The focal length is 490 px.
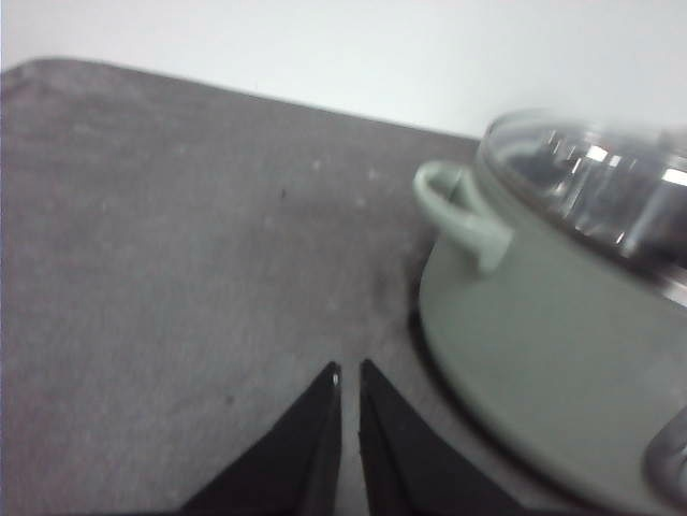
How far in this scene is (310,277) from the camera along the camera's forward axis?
1.208ft

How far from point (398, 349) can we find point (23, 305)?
0.750 ft

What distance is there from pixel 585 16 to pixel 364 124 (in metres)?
0.323

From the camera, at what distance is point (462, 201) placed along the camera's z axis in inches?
10.56

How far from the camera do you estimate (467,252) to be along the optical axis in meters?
0.264

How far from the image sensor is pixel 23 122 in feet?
1.554

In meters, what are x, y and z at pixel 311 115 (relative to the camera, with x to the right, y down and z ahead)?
(-0.063, -0.197, 0.678)

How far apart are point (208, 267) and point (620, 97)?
0.655m

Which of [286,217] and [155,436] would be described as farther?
[286,217]

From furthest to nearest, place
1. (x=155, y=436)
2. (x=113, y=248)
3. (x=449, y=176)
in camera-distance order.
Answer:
(x=113, y=248) → (x=449, y=176) → (x=155, y=436)

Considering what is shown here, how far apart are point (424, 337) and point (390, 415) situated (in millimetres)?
246

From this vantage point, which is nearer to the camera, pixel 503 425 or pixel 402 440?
pixel 402 440

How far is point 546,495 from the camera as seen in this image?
25.2 centimetres

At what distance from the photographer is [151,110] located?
1.867 ft

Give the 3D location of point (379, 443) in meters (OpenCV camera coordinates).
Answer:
(0.004, 0.034, 0.090)

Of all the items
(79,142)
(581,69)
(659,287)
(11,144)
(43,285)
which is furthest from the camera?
(581,69)

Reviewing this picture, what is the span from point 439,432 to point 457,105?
1.829ft

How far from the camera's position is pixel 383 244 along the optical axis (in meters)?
0.430

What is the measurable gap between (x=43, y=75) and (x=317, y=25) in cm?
34.0

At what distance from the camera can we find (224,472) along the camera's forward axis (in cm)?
8.0

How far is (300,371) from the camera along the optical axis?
290 millimetres

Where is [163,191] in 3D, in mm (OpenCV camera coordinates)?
(-168, -57, 425)

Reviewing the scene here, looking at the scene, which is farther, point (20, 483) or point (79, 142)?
point (79, 142)
